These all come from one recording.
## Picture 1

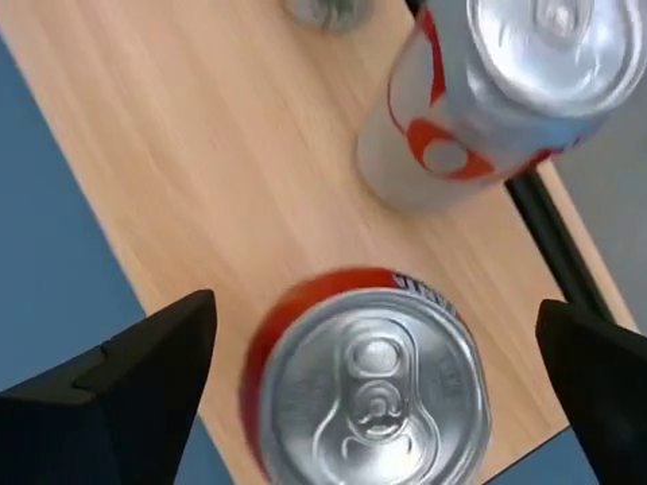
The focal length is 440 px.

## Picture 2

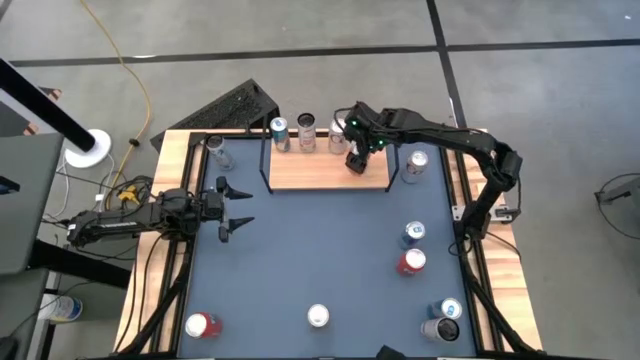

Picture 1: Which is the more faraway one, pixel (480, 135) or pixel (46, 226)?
pixel (46, 226)
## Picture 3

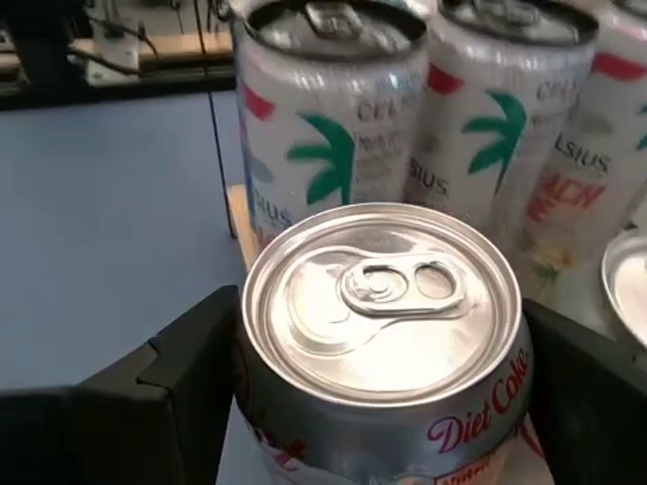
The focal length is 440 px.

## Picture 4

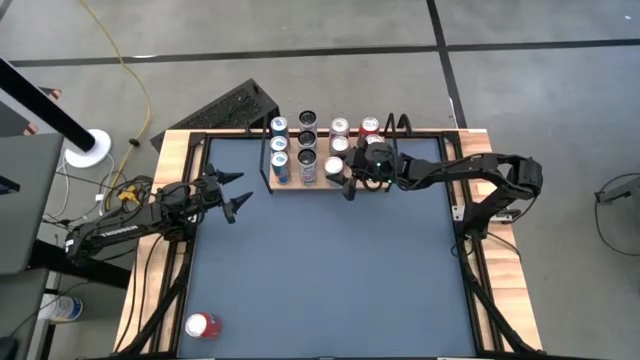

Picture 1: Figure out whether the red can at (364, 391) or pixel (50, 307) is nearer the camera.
red can at (364, 391)
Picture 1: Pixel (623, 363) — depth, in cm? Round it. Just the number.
8
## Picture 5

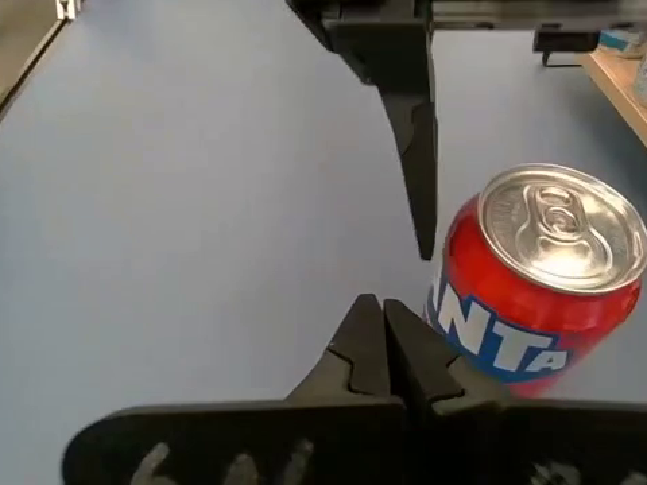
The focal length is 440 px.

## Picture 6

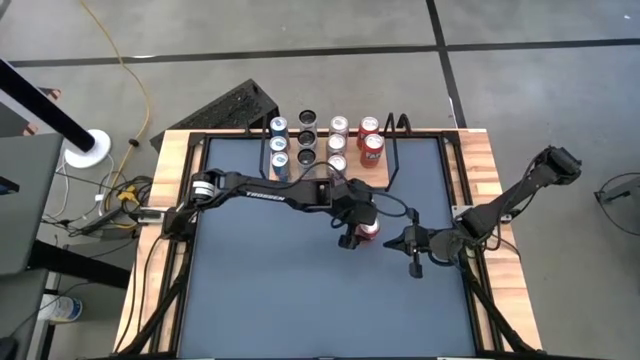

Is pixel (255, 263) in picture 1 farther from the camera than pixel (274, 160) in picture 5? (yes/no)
no
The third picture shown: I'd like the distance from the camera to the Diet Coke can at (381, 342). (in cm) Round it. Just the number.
8
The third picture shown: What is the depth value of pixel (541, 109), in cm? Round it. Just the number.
14
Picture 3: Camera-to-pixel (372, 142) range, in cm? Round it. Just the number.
13
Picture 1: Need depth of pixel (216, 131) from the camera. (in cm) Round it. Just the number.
23
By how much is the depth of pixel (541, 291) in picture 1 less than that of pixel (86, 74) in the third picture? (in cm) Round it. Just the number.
25
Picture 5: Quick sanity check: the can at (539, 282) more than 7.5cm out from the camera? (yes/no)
yes
